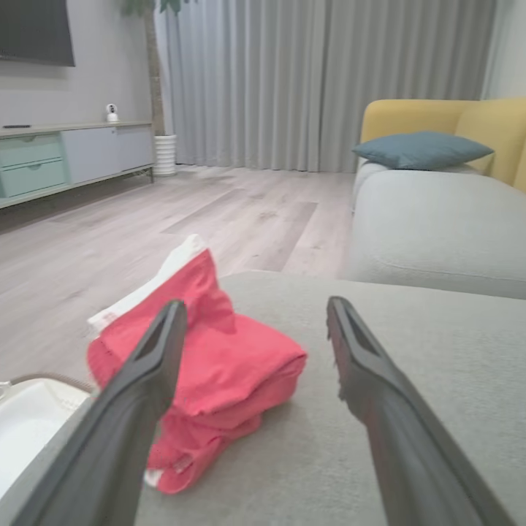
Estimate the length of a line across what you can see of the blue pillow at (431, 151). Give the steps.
True span ~ 65.2 cm
Opposite edges: (353, 151), (493, 151)
Span in the image = 493 - 353 = 140 px
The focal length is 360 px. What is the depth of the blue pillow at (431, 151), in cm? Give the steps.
Depth = focal length * true span / span in the image = 360 * 65.2 / 140 = 167.7 cm
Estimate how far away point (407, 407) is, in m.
0.067
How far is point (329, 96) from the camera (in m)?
3.481
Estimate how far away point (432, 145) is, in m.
1.667
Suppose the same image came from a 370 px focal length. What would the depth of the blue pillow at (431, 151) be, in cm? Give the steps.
Depth = focal length * true span / span in the image = 370 * 65.2 / 140 = 172.3 cm
